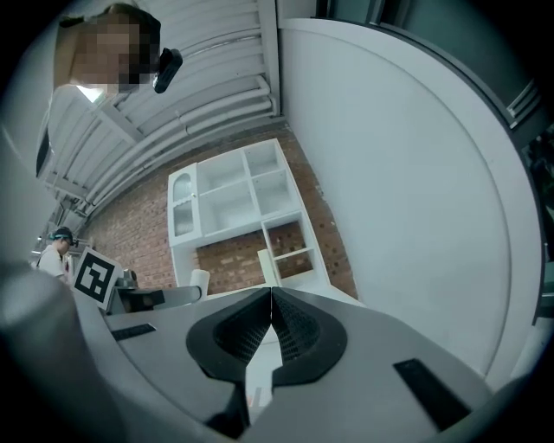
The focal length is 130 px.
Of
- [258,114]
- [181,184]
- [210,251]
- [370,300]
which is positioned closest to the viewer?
[370,300]

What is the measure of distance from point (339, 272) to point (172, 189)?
151.2 cm

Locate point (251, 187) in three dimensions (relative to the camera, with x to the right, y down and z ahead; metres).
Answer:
(-0.174, -0.236, 0.866)

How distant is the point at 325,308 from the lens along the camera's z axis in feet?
0.227

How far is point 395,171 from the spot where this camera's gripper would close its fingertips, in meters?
0.612

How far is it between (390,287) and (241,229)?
988 mm

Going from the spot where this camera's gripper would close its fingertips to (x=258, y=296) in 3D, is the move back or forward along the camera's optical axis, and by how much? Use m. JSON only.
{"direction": "back", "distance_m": 0.017}

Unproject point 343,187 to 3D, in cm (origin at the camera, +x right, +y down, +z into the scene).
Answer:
(44.4, -23.2, 80.7)

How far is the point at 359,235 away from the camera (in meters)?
0.769

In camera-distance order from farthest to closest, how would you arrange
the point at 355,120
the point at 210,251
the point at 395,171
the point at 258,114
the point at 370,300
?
1. the point at 258,114
2. the point at 210,251
3. the point at 370,300
4. the point at 355,120
5. the point at 395,171

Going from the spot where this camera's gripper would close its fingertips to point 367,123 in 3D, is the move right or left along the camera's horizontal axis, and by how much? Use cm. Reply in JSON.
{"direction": "right", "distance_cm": 40.7}

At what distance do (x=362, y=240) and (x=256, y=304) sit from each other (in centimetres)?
87.2

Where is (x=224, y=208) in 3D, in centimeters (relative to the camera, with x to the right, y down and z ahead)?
(-44.5, -11.7, 106.5)

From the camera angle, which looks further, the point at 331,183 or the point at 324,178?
the point at 324,178

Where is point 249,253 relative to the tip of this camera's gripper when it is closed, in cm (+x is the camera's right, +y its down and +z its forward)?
(-21.6, 21.0, 93.5)

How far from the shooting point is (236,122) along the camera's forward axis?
47.92 inches

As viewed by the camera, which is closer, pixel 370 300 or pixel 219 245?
pixel 370 300

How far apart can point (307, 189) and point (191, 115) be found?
1.367 meters

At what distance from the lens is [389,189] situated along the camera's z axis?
1.498 feet

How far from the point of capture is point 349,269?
96.9 centimetres

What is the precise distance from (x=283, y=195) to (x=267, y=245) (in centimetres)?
48.2

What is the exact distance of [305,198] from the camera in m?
1.135

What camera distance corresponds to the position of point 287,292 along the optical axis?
3.70 inches

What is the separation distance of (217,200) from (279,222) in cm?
53.1

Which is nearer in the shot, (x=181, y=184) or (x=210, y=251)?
(x=181, y=184)

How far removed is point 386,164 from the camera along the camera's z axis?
0.425 meters

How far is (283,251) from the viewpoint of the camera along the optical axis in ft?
3.398
